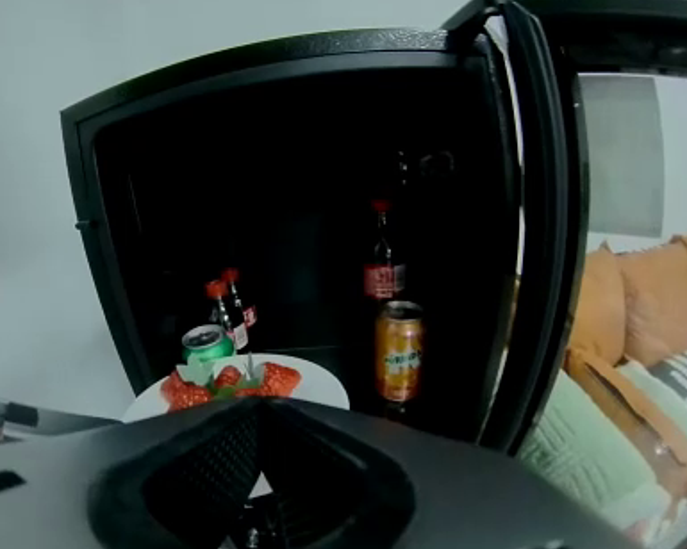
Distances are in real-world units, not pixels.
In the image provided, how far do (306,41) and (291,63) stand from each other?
0.02 m

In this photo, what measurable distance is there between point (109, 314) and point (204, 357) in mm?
107

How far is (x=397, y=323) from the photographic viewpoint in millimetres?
302

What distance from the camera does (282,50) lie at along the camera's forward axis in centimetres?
15.1

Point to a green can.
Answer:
[209,344]

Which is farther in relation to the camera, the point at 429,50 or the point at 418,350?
the point at 418,350

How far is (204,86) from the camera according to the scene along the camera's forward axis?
0.15 metres

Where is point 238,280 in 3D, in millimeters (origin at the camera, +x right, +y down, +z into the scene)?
(-154, 10, 378)

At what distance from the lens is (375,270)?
34.3 centimetres

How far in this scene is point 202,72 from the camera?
5.68 inches

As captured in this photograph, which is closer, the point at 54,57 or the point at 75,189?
the point at 75,189

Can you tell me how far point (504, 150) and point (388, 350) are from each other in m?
0.22

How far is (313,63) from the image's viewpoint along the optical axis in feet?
0.51

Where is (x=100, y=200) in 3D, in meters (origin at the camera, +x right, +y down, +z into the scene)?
(-0.189, -0.061, 0.154)

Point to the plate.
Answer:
[307,391]

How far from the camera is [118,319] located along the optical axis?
18.5 centimetres

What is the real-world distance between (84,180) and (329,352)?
0.41m

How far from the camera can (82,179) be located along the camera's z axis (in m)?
0.14

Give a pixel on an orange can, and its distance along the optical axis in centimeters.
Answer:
[398,348], 30.5 centimeters

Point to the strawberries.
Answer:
(227, 382)
